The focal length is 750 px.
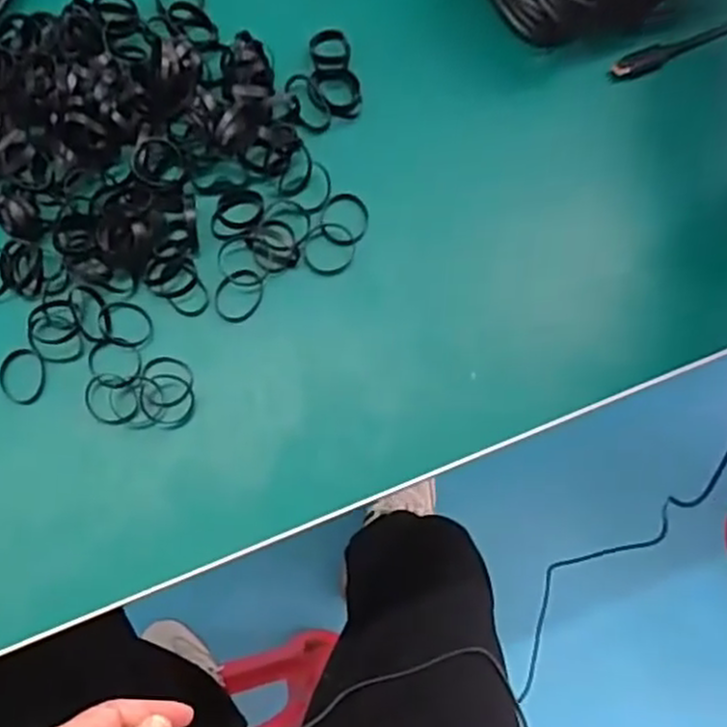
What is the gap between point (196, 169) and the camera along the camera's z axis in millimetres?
416

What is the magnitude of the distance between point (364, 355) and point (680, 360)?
0.162 metres

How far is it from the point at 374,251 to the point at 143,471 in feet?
0.550

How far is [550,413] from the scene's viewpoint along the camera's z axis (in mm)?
411

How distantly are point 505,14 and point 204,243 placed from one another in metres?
0.206

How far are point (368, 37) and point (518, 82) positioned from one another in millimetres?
84

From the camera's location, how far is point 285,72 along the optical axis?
0.436 metres

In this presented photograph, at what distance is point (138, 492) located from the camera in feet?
1.194

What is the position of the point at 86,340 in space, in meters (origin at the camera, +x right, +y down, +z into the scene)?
(-0.146, -0.010, 0.379)

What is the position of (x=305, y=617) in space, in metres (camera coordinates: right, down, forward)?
(-0.084, 0.351, 0.988)

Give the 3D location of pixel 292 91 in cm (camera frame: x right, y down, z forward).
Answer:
(-4.3, -14.0, 43.3)

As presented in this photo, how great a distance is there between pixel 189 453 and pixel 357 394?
9.1cm

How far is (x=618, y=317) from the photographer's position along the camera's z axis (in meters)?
0.438

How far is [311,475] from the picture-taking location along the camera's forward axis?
1.232 ft

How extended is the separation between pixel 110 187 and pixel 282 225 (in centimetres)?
9.3

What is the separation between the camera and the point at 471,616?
64.9 centimetres

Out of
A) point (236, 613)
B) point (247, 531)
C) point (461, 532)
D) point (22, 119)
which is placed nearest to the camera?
point (247, 531)

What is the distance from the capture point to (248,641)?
3.096ft

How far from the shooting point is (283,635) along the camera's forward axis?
0.969 meters

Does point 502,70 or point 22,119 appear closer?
point 22,119

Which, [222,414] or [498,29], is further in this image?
[498,29]

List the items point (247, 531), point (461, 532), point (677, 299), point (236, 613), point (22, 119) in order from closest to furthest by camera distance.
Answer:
point (247, 531)
point (22, 119)
point (677, 299)
point (461, 532)
point (236, 613)

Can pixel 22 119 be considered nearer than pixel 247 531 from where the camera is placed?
No
